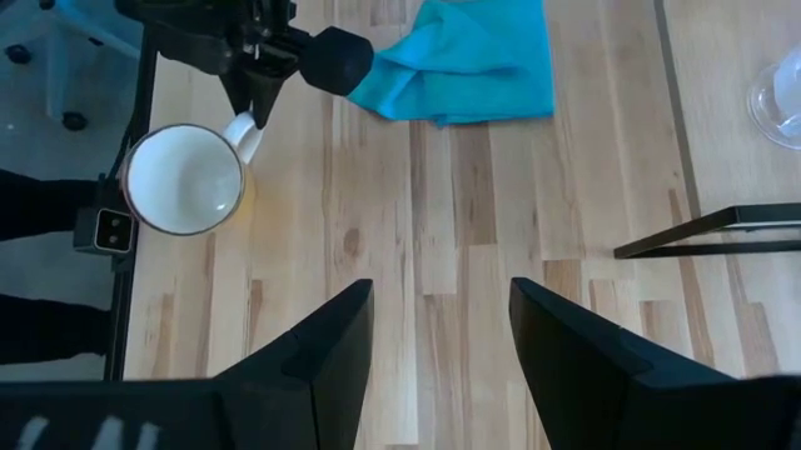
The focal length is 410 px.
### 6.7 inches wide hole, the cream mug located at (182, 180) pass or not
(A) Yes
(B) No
(A) Yes

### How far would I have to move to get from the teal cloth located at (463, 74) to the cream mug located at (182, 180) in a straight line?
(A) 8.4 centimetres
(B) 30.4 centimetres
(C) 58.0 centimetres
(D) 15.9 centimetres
(B) 30.4 centimetres

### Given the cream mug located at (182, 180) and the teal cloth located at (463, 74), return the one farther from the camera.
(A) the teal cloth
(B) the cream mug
(A) the teal cloth

